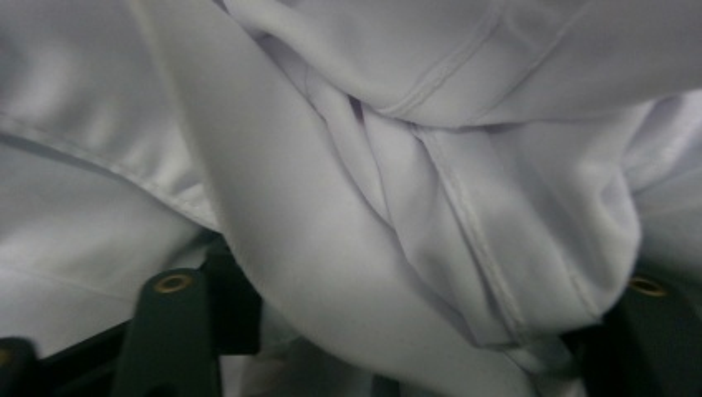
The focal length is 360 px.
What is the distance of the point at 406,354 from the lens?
0.246 ft

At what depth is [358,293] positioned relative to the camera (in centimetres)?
8.0

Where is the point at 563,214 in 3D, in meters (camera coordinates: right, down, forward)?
(0.041, 0.003, 0.069)

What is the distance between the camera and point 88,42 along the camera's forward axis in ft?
0.302

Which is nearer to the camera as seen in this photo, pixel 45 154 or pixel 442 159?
pixel 442 159

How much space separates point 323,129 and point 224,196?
0.028 metres

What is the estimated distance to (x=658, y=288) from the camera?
0.070m

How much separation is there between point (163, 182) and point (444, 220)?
78mm

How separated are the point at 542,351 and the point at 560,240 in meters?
0.024

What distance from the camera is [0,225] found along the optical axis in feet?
0.327

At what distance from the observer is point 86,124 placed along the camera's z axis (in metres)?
0.095

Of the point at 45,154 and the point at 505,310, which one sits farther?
the point at 45,154

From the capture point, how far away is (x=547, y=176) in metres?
0.071

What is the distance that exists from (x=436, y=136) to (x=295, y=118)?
0.108 feet

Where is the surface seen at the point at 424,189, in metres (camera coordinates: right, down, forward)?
(0.016, -0.002, 0.079)

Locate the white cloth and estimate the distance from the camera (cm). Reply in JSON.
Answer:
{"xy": [348, 248], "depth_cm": 8.4}

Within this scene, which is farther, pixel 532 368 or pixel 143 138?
pixel 143 138

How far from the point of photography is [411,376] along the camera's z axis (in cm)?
7.4
